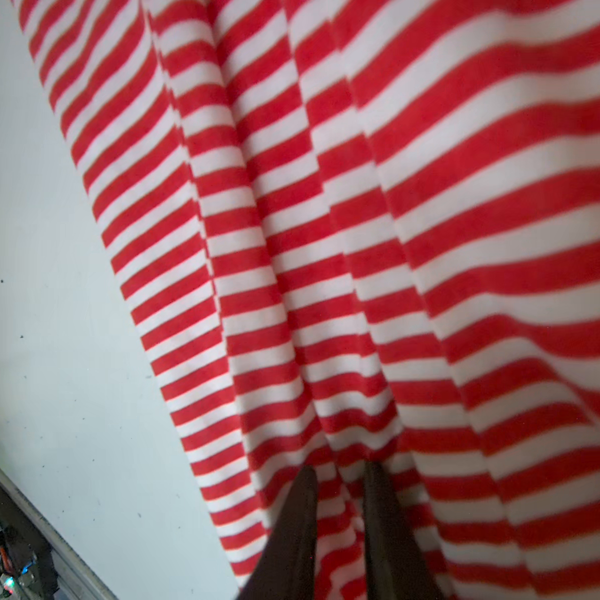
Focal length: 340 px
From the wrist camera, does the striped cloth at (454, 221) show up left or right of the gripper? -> right
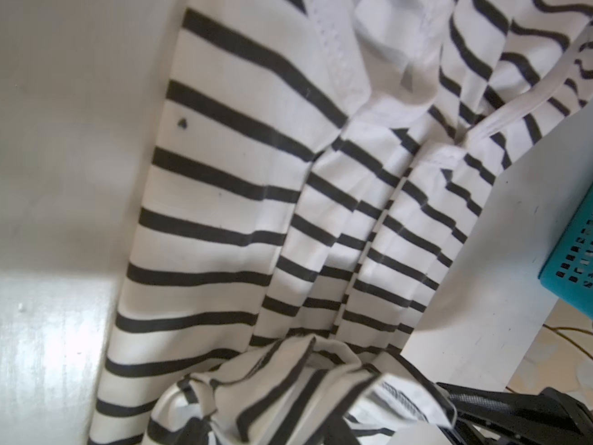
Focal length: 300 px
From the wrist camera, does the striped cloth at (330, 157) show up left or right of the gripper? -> right
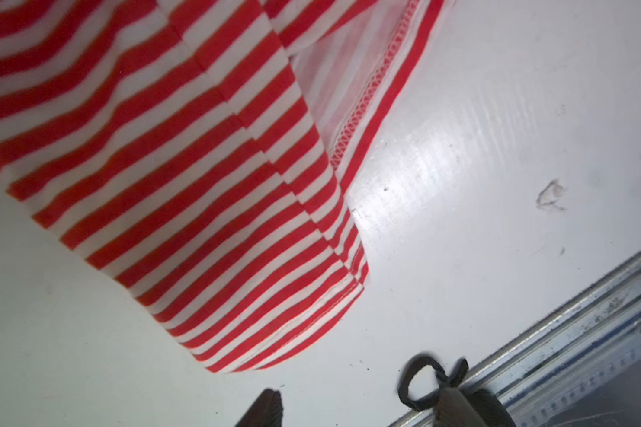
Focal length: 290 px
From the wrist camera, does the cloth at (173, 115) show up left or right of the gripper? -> left
